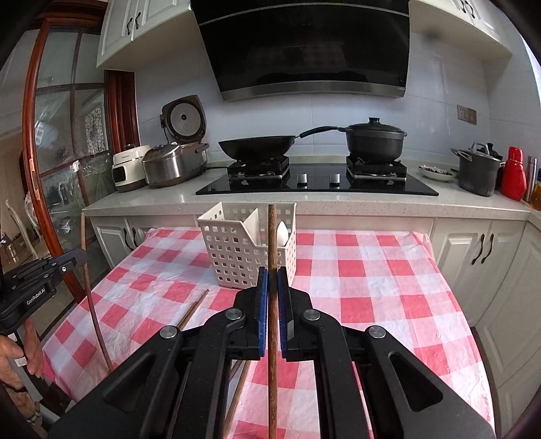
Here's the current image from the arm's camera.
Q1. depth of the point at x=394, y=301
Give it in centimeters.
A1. The depth is 30.1 cm.

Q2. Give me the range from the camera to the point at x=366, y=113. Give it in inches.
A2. Depth: 34.4 in.

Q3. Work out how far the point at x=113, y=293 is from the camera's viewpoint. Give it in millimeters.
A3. Roughly 360 mm.

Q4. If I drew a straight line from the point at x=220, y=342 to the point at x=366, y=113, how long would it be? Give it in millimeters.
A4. I get 1121 mm.

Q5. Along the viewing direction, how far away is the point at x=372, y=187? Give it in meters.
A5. 0.583 m or so.

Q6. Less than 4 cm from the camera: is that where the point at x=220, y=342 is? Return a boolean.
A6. False

